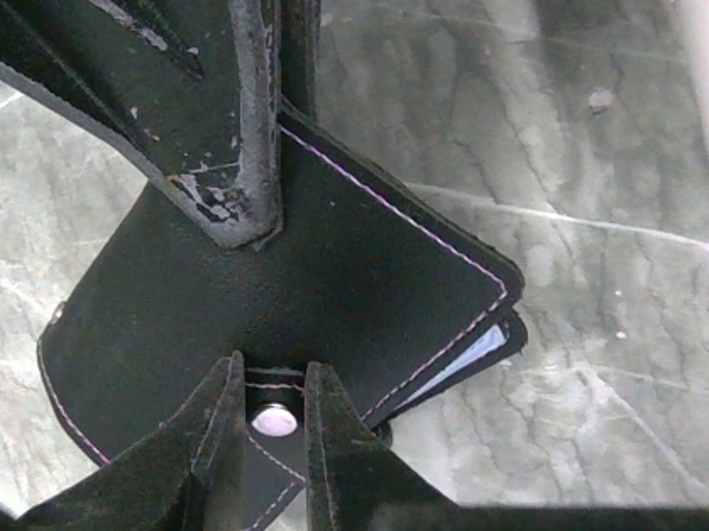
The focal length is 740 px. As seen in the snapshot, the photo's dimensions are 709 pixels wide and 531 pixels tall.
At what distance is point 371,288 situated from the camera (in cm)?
13.7

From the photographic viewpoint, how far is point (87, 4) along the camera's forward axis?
0.106 meters

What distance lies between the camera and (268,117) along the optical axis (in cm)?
11.4

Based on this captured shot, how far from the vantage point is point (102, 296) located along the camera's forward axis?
158mm

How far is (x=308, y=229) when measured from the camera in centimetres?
13.4

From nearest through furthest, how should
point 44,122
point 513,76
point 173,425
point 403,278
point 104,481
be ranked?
point 104,481, point 173,425, point 403,278, point 513,76, point 44,122

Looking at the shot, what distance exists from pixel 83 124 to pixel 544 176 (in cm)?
10.9

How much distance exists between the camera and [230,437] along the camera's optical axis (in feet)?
0.354

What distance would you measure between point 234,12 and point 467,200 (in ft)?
0.319

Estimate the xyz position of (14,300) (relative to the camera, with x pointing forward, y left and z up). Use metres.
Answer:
(0.209, 0.100, -0.010)

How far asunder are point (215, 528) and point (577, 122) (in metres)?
0.132

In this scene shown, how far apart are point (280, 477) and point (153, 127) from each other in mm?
82

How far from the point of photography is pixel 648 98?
0.574 ft

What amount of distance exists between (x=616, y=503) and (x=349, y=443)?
0.386 feet

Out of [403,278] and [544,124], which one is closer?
[403,278]

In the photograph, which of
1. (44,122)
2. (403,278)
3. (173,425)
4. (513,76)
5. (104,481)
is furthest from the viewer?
(44,122)

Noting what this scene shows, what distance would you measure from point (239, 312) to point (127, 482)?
0.065m

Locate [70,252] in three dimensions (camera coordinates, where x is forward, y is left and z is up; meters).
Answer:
(0.204, 0.081, 0.004)

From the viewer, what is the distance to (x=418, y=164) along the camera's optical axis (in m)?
0.185

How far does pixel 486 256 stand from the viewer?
0.131 metres

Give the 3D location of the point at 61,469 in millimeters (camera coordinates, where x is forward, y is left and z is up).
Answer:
(213, 88, -61)

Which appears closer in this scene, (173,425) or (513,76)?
(173,425)
